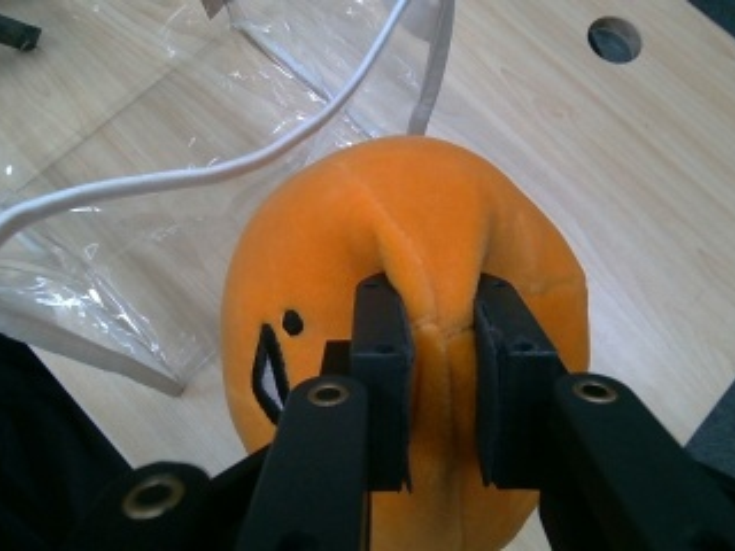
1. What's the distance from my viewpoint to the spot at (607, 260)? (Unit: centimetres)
Roughly 38.0 centimetres.
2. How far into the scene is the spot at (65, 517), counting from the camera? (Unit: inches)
The depth is 15.3 inches.
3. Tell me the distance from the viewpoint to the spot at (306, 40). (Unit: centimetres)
Maybe 42.3 centimetres.
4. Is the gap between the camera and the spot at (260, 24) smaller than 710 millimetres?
Yes.
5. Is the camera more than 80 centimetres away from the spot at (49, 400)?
No.
